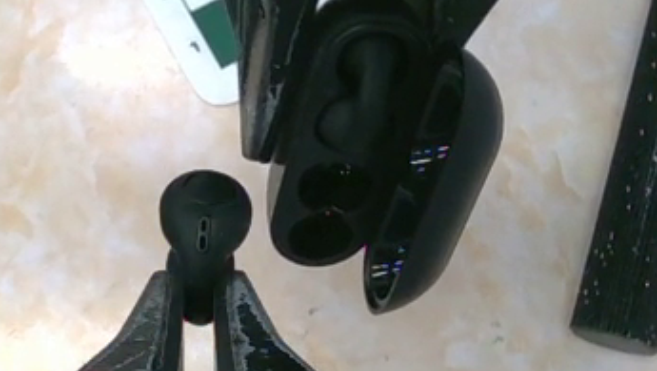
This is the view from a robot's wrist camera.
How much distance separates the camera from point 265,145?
about 18.7cm

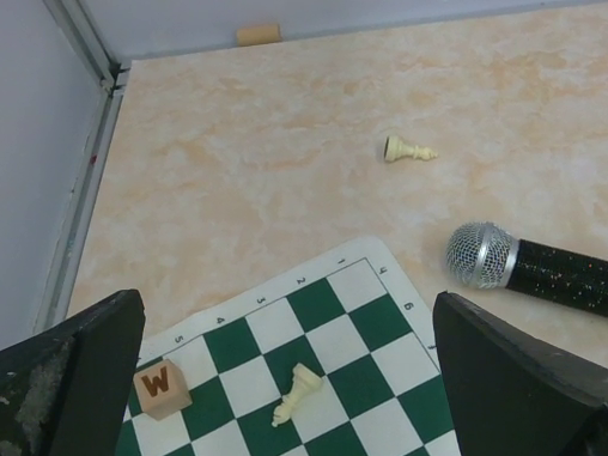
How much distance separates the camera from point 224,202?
about 49.0cm

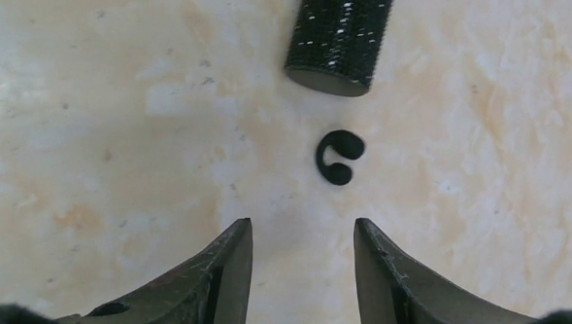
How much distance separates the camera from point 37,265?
about 15.5cm

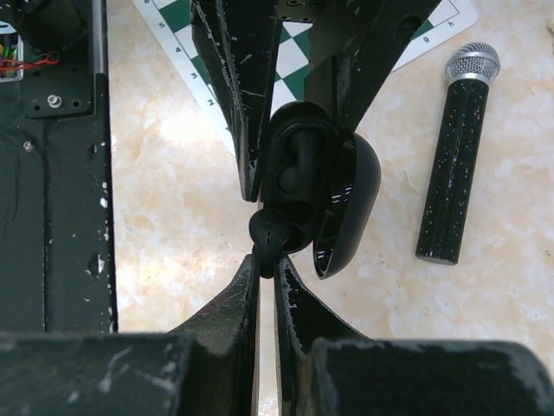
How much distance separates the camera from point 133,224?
about 37.9cm

